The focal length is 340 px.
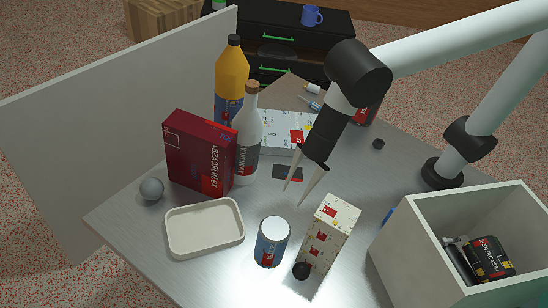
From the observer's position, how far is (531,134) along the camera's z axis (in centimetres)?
233.1

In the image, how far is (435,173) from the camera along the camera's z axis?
1.001 m

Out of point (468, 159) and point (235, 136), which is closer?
point (235, 136)

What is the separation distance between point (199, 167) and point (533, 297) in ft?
2.573

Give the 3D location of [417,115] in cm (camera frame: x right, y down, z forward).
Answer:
(95.3, -25.4, 229.0)

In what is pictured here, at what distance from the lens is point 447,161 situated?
0.963 metres

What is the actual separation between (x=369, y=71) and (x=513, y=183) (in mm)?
451

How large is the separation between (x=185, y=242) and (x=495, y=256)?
0.656m

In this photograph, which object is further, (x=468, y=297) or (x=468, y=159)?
(x=468, y=159)

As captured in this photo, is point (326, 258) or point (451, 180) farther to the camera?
point (451, 180)

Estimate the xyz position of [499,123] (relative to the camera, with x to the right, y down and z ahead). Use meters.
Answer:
(0.551, -0.075, 0.842)

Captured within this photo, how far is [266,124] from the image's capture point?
3.429ft

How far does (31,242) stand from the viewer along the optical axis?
135.0 centimetres

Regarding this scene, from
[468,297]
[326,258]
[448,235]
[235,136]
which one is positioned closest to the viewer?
[468,297]

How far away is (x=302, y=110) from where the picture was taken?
1.172 meters

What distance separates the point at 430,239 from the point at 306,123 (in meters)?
0.549

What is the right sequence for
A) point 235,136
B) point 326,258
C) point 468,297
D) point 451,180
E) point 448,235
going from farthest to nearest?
point 451,180, point 448,235, point 235,136, point 326,258, point 468,297

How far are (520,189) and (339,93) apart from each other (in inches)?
18.83

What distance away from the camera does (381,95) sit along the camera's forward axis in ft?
2.067

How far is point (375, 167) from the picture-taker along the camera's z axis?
1.033m

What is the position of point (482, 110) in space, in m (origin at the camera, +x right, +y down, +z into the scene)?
(0.511, -0.106, 0.845)

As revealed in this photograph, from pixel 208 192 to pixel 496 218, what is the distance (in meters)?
0.695

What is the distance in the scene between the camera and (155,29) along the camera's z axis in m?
2.189
